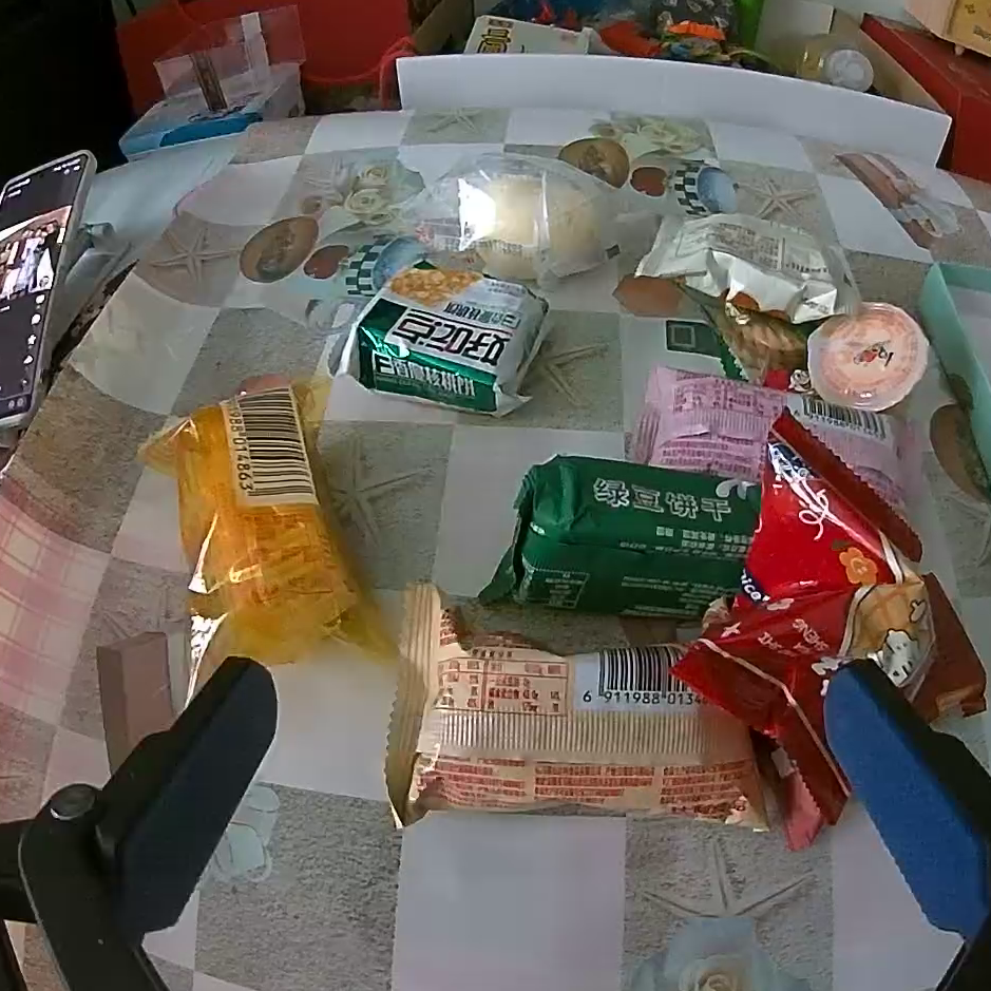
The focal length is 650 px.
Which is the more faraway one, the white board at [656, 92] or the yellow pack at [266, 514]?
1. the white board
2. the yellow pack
1
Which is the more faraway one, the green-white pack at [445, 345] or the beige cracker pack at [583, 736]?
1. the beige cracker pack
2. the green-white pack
2
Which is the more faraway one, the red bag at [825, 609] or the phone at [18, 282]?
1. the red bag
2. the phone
2
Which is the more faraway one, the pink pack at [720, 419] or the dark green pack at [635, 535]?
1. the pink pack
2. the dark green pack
1
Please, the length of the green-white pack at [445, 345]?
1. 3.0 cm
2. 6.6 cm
2
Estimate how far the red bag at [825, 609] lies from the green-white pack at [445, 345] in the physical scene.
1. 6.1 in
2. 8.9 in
1
